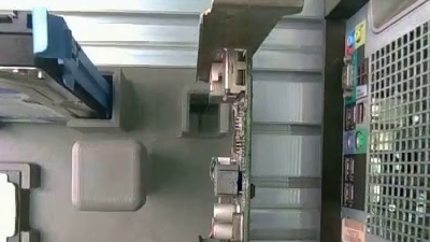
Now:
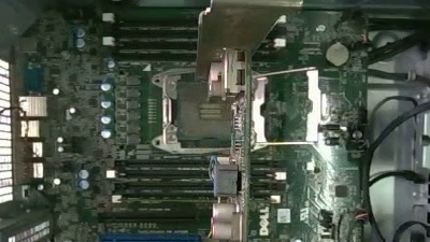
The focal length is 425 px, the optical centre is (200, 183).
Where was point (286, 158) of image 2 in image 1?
out of view
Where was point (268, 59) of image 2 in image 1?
out of view
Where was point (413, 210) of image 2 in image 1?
out of view
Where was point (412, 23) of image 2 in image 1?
out of view
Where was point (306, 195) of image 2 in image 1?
out of view
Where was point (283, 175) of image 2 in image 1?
out of view
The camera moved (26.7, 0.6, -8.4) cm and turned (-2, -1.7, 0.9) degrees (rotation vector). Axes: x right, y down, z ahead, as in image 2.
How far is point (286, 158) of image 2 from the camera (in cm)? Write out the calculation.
Match in image 1: out of view, so can't triangulate
Estimated depth: about 38.4 cm
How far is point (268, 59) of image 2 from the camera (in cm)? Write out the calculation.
Match in image 1: out of view, so can't triangulate
Estimated depth: about 37.4 cm
